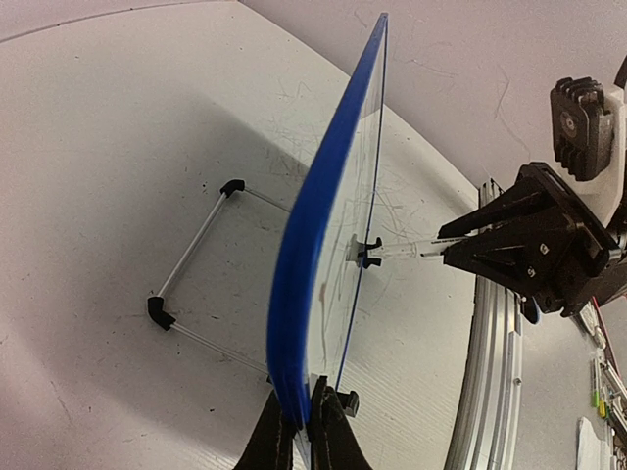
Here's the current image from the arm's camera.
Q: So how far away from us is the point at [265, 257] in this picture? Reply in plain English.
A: The estimated depth of the point at [265, 257] from the camera is 29.3 cm.
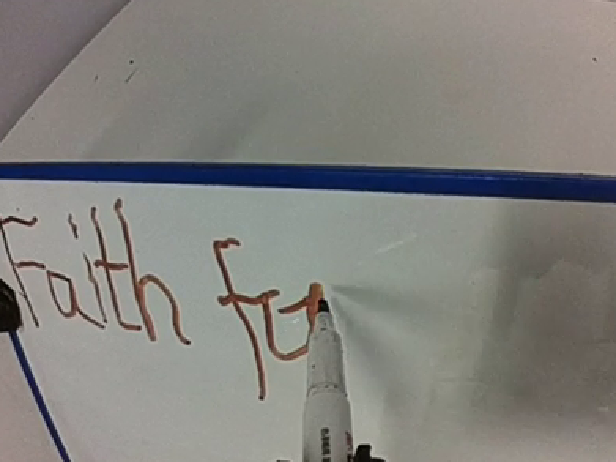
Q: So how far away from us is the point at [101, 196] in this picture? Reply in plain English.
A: The estimated depth of the point at [101, 196] from the camera is 16.7 cm.
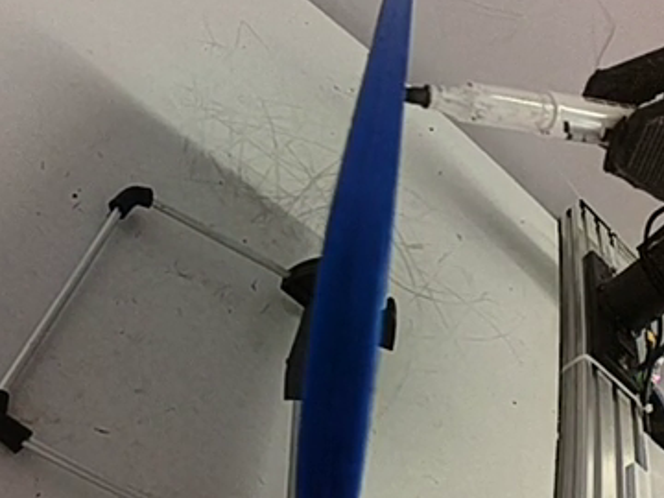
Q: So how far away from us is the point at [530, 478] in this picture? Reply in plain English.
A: The estimated depth of the point at [530, 478] from the camera is 38.5 cm.
